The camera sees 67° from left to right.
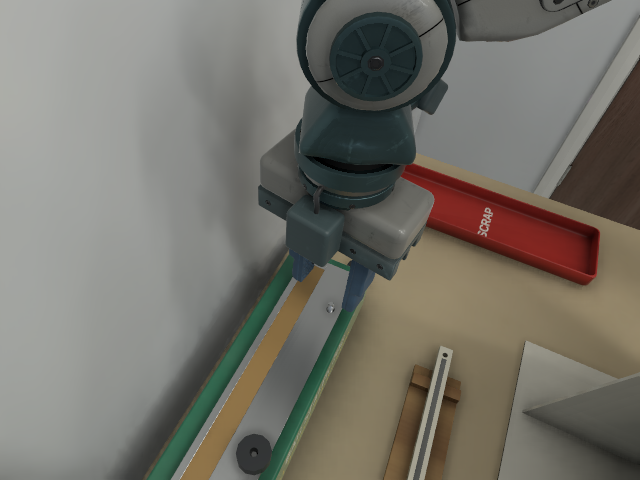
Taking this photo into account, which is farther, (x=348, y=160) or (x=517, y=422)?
(x=517, y=422)

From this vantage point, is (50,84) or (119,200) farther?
(119,200)

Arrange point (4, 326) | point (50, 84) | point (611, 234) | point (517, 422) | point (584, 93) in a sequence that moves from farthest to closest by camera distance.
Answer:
point (584, 93), point (611, 234), point (517, 422), point (4, 326), point (50, 84)

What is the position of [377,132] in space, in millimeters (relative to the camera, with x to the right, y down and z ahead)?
(30, -56, 250)

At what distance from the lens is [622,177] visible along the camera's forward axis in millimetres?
1509

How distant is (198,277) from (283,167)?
0.16m

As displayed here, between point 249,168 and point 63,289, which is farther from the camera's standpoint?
point 249,168

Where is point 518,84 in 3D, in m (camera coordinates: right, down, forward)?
(0.592, -0.464, 1.439)

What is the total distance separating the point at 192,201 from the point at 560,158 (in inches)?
57.86

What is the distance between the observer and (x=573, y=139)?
147.3 centimetres

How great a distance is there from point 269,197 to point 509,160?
4.847 ft

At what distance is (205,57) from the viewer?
308 millimetres

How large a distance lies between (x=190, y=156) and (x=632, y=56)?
53.30 inches

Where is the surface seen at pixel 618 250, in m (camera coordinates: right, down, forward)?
(0.399, 0.014, 0.644)

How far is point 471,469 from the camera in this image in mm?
453

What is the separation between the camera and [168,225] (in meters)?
0.34

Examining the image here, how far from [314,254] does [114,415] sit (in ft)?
0.70

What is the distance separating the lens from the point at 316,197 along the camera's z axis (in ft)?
0.93

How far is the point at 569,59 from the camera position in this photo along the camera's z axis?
4.375 ft

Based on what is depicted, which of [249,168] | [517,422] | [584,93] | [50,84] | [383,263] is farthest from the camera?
[584,93]

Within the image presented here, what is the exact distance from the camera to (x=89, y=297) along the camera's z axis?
28.9cm

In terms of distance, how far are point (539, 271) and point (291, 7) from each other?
435 mm

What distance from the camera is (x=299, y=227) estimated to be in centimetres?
30.0
